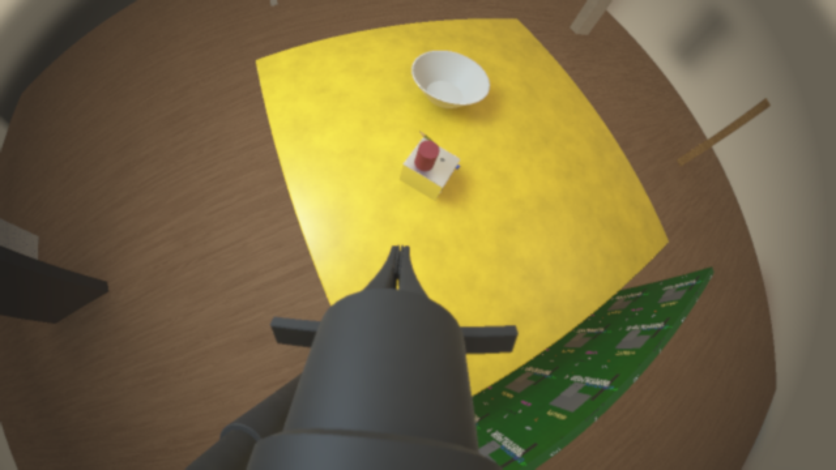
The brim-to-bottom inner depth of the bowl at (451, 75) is 0.062m.
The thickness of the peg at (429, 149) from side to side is 0.035m.
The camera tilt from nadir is 19°.
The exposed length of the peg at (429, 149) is 0.044m.
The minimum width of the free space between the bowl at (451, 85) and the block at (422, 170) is 0.100m.
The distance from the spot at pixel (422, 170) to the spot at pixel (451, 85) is 0.297m.
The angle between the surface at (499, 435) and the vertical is 0°.
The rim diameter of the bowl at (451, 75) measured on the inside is 0.168m.
